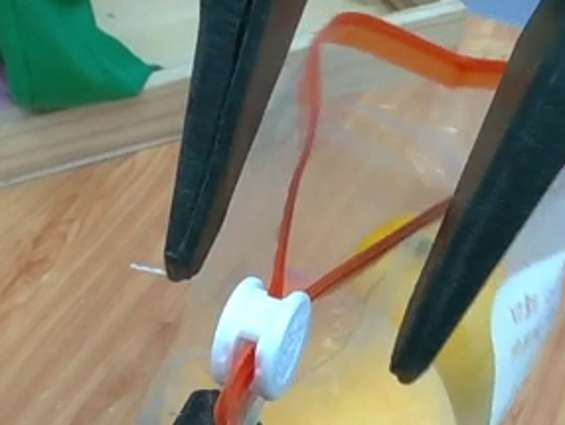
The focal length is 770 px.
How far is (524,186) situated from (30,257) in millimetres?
441

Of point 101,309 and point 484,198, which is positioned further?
point 101,309

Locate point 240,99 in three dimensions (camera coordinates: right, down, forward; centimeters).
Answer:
(-0.6, -1.6, 11.6)

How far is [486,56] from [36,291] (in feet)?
1.334

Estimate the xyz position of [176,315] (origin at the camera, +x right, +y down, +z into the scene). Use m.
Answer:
(-0.066, 0.064, 0.475)

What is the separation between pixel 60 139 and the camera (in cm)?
54.1

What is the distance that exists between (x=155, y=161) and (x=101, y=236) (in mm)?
80

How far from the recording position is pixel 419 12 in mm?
616

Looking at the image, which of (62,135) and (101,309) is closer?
(101,309)

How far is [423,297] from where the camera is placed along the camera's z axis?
0.121m

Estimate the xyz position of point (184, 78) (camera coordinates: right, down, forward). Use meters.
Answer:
(-0.069, -0.092, 0.553)

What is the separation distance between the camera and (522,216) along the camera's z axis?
114 mm

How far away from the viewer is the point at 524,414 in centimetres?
43.9

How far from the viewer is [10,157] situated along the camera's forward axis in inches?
20.97

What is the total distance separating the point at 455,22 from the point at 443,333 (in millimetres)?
544

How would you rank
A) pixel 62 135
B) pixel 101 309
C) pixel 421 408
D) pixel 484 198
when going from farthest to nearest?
pixel 62 135 > pixel 101 309 > pixel 421 408 > pixel 484 198

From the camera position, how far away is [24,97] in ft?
1.530

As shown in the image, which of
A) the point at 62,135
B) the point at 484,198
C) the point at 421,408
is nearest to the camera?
the point at 484,198

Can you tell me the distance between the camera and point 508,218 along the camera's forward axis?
11.4 centimetres

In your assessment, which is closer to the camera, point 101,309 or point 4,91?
point 101,309

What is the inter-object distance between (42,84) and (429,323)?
0.392m

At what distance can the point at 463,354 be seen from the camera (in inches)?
7.55

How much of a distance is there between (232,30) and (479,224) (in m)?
0.045
